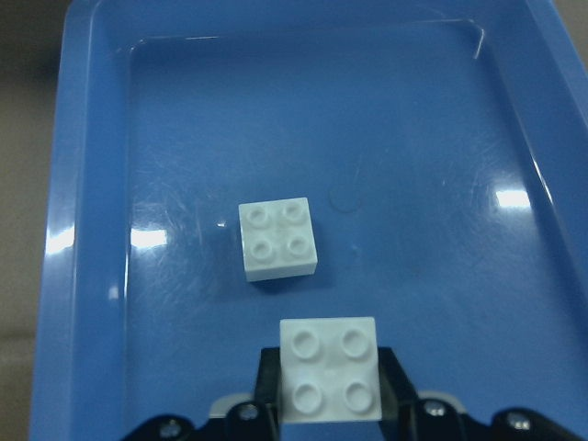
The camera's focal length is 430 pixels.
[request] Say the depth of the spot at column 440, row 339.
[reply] 19.8cm.
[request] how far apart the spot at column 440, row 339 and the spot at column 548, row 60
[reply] 15.9cm.
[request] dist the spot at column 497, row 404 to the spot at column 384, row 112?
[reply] 15.9cm.
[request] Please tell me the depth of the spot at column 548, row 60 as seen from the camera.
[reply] 22.8cm.
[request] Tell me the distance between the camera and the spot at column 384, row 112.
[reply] 24.4cm.
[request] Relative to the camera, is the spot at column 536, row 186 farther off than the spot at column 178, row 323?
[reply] Yes.
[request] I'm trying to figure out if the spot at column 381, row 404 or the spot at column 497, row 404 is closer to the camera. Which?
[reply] The spot at column 381, row 404.
